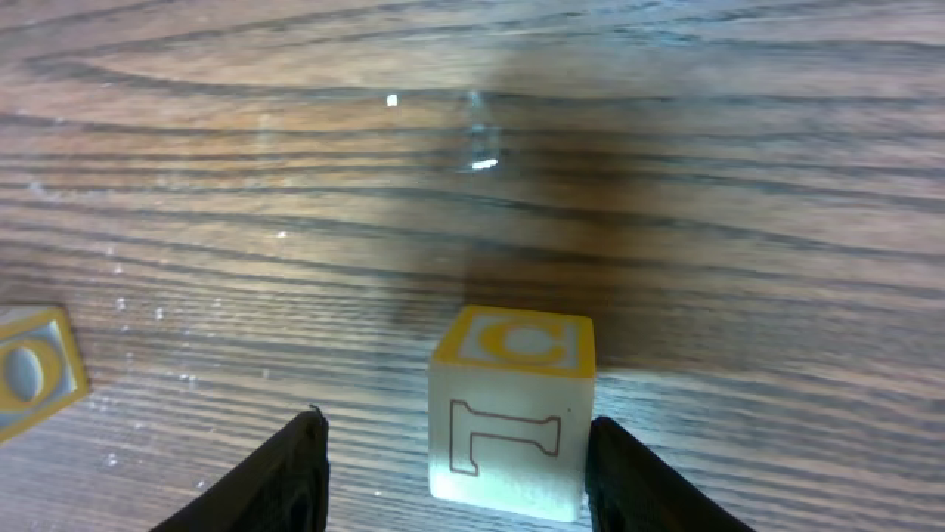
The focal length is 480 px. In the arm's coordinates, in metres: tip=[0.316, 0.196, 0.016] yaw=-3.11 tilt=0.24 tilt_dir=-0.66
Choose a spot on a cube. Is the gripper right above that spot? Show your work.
Cube: pixel (513, 355)
Going straight down, the gripper lands at: (467, 439)
Gap right in the image ≈ 0.008 m
Gap up in the image ≈ 0.018 m
Image right, in the arm's axes = (cos(yaw), sin(yaw)) = (cos(-3.11), sin(-3.11)) = (-1.000, -0.032)
Image up, in the arm's axes = (-sin(yaw), cos(yaw)) = (0.032, -1.000)
Move = gap right × image right + gap up × image up = 0.008 × (-1.000, -0.032) + 0.018 × (0.032, -1.000) = (-0.007, -0.018) m
Target = tip + move = (0.316, 0.196) + (-0.007, -0.018) = (0.309, 0.178) m
Length of the move = √((-0.007)² + (-0.018)²) = 0.019 m
Lined up (within 0.02 m)? 0.019 < 0.02, so yes
